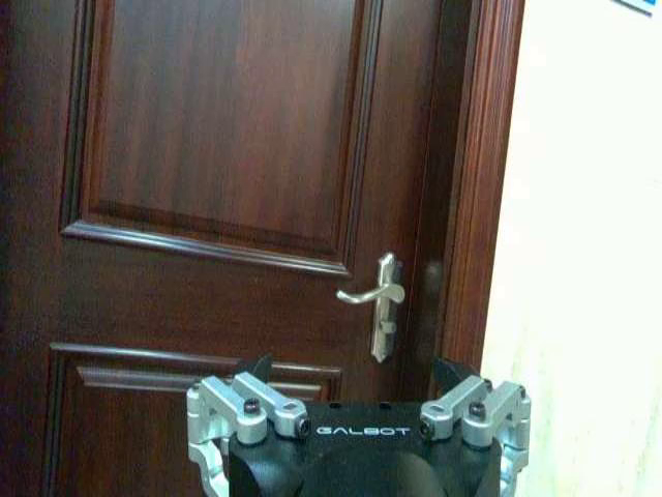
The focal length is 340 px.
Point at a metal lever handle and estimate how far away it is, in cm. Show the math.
Pixel: (391, 290)
Endpoints: (336, 294), (404, 292)
Apparent size = √((404 − 336)² + (294 − 292)²) = 68 px
Real size ≈ 11.5 cm
Depth = focal length × real size ÷ apparent size = 340 × 11.5 ÷ 68 = 57.5 cm
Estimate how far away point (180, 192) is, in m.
0.52
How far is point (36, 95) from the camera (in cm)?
46.5
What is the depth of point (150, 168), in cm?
50.4
